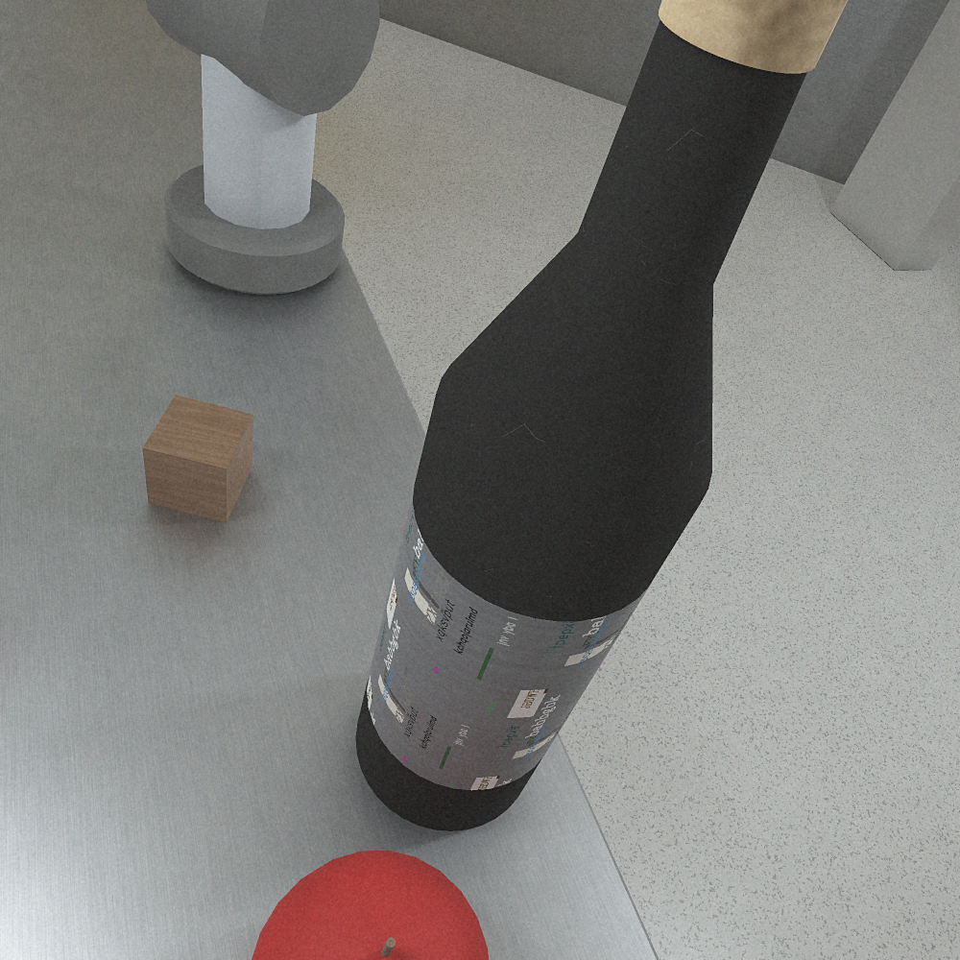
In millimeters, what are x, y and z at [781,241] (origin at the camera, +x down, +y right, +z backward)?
(-649, 822, -2251)

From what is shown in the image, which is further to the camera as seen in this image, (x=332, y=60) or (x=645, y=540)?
(x=332, y=60)

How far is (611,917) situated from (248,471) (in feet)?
0.864

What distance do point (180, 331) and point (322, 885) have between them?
345mm

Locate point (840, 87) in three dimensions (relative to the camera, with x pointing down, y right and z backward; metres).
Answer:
(-1.165, 1.071, -2.456)

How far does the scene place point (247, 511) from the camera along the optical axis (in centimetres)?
41.1

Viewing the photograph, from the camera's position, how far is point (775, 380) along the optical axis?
1.781m

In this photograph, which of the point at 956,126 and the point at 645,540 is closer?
the point at 645,540

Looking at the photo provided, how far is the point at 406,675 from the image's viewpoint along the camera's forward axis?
0.266 m

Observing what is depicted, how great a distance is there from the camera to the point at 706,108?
146 mm

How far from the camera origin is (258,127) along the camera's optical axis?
472 mm

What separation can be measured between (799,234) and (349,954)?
7.917 feet

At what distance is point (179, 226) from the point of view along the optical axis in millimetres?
508

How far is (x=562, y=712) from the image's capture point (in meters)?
0.272

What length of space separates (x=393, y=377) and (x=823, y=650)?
1041 millimetres

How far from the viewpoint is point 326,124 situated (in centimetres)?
213.6

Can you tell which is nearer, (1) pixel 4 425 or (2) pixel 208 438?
(2) pixel 208 438
